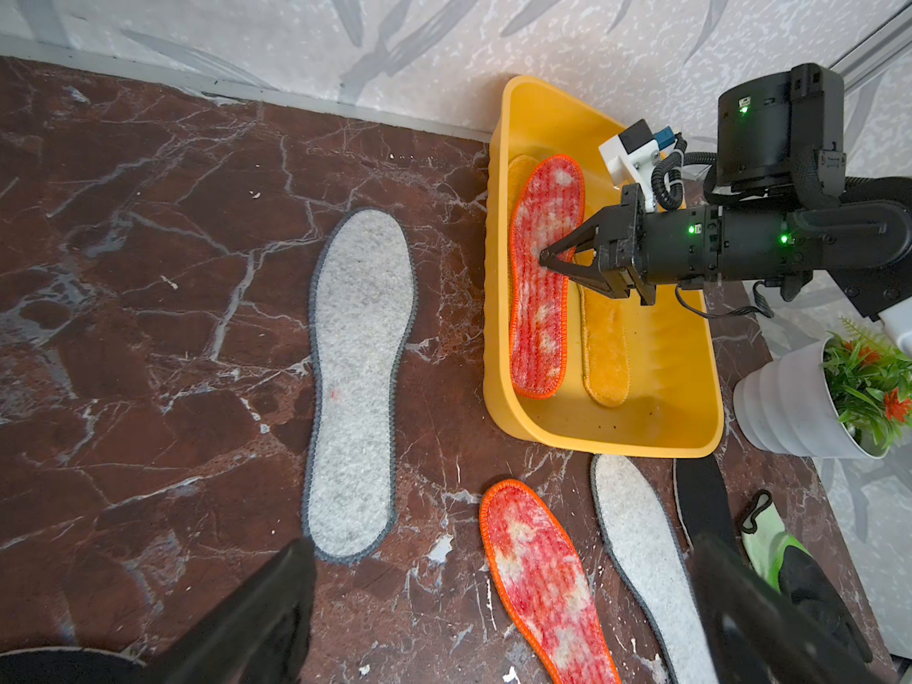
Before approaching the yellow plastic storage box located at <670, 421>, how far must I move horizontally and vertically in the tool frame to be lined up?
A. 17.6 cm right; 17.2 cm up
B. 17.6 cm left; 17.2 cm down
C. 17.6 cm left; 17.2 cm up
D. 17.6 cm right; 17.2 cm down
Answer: D
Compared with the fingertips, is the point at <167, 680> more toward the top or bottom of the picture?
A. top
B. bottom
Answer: B
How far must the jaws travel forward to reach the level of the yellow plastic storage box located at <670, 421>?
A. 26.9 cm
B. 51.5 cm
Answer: A
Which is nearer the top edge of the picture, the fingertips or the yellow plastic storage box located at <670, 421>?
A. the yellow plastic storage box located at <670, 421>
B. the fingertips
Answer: A
